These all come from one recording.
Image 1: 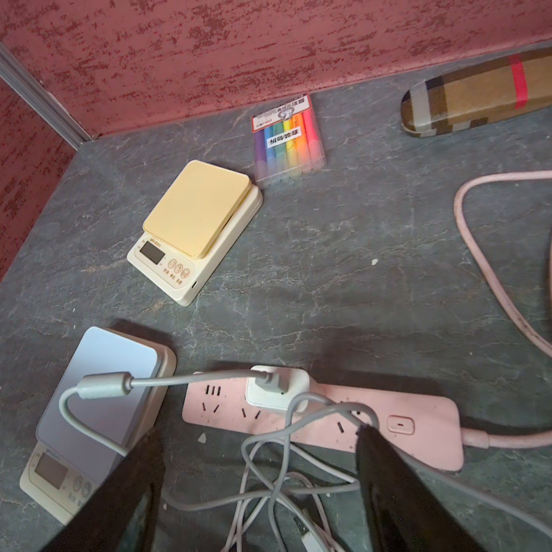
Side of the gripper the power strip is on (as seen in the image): right
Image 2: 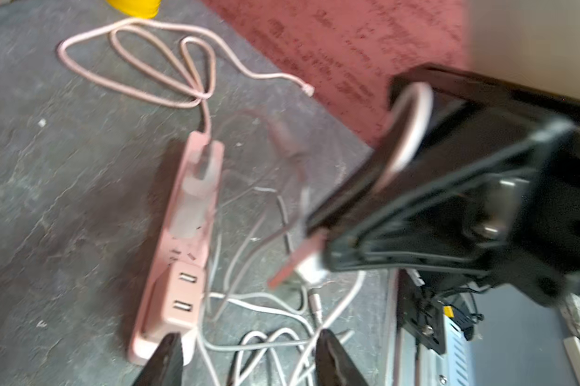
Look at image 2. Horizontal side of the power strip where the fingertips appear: right
